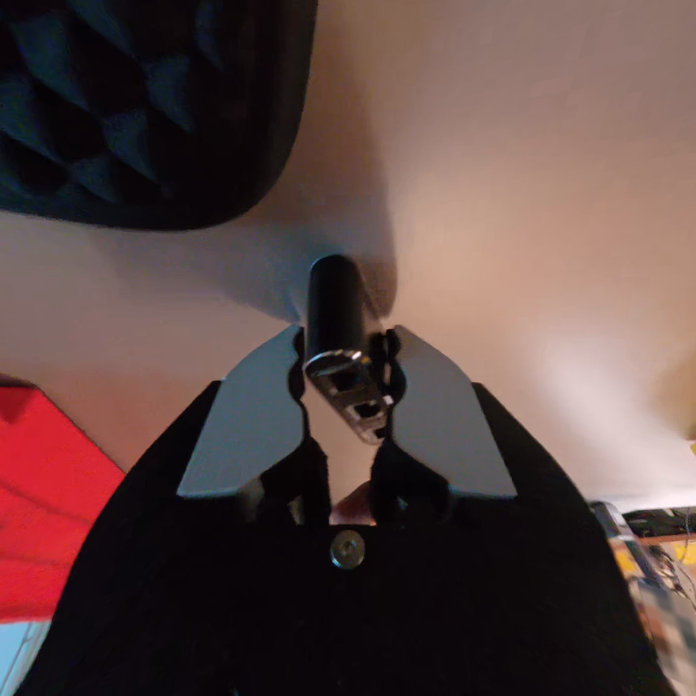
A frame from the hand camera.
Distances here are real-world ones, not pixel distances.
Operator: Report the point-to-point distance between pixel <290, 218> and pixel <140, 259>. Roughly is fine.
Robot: They're about 6 cm apart.
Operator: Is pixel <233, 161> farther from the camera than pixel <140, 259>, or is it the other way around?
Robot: Pixel <140, 259> lies farther out.
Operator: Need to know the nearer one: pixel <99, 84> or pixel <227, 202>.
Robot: Pixel <99, 84>.
